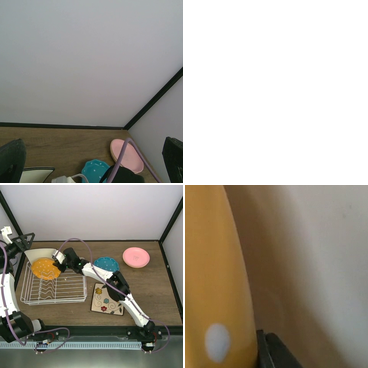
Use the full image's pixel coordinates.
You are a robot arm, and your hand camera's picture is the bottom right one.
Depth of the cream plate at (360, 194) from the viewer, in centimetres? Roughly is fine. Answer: Around 8 cm.
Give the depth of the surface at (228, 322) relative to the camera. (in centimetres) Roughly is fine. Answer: Around 7 cm.
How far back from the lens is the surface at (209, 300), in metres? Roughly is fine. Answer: Around 0.07 m.
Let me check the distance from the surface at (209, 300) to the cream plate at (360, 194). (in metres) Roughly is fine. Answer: Around 0.04 m.
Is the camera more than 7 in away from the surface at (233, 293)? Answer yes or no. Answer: No.
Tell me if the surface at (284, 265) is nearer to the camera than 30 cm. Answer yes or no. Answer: Yes.
